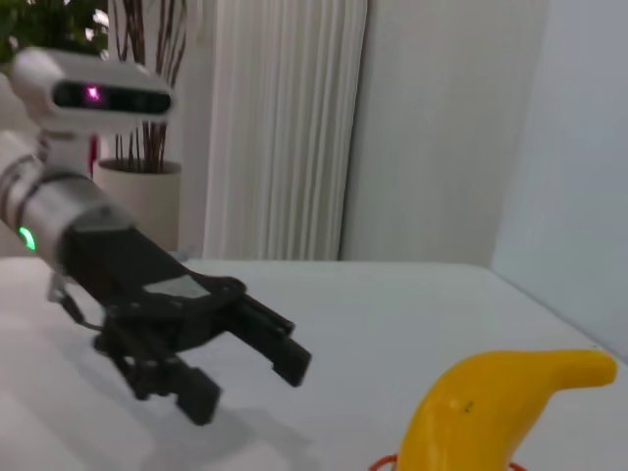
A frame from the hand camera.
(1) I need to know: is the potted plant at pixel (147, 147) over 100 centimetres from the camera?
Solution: Yes.
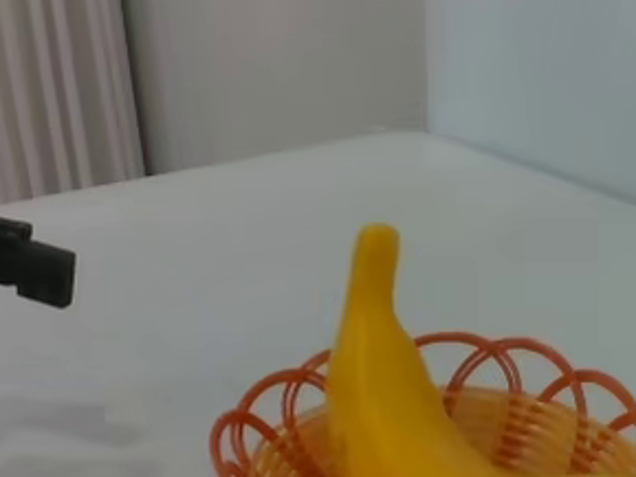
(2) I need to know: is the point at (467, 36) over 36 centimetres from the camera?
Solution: Yes.
